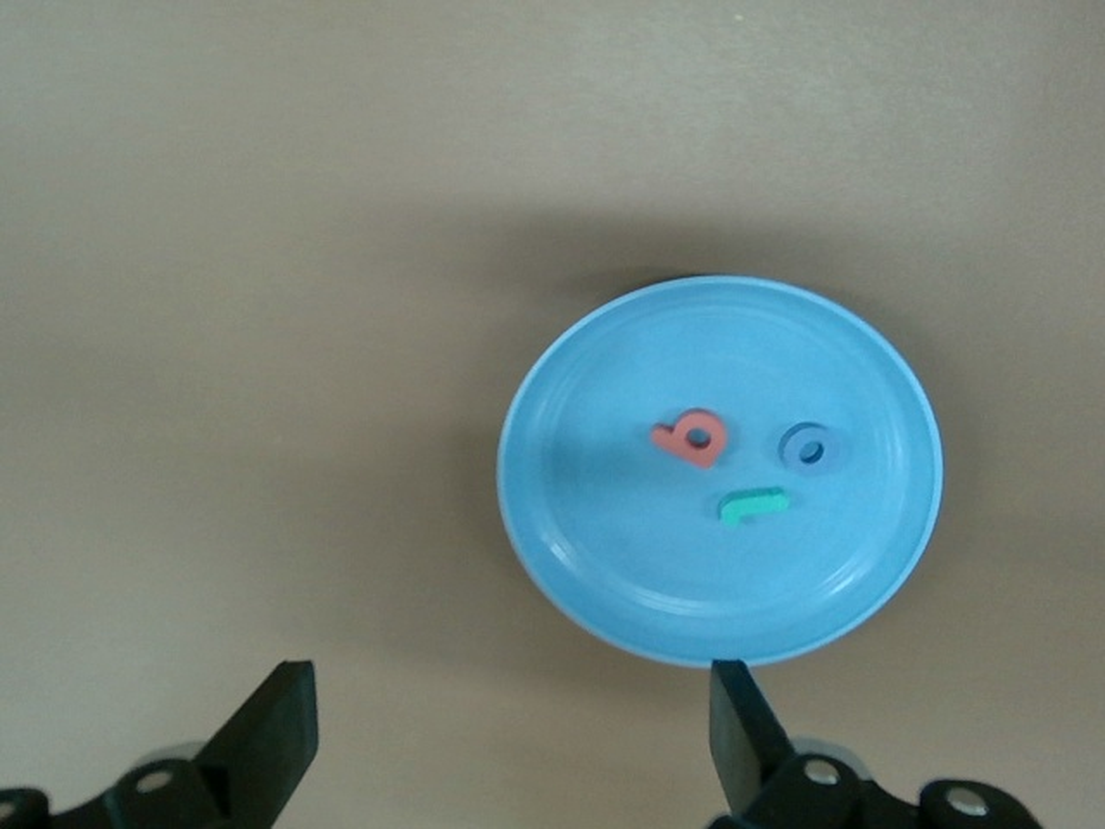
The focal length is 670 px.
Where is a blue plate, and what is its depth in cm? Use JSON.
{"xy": [693, 553], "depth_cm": 33.4}
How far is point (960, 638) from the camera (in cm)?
33.6
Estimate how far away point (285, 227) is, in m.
0.315
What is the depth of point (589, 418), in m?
0.316
